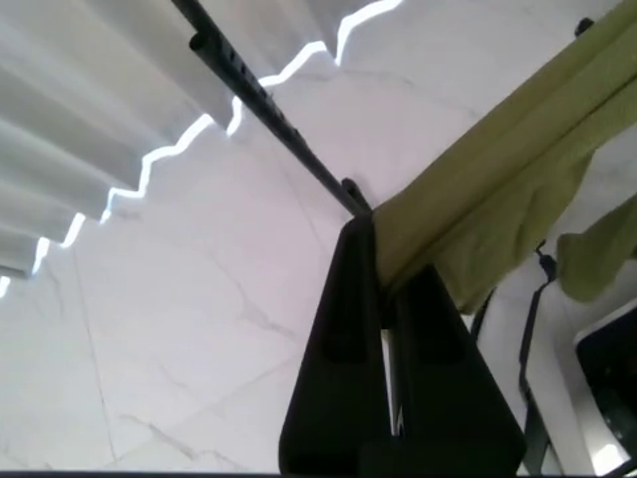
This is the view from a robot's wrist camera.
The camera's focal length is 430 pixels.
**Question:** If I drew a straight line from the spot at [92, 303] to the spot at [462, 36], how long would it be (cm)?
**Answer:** My estimate is 138.8 cm.

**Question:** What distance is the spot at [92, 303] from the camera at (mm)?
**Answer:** It's roughly 1407 mm from the lens.

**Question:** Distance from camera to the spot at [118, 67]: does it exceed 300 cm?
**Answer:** no

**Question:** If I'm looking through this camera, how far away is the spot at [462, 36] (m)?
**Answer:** Its depth is about 1.191 m.

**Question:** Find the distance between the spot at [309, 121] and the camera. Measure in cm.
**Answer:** Estimated at 130.1 cm.

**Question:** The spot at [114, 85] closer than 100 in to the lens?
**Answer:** yes

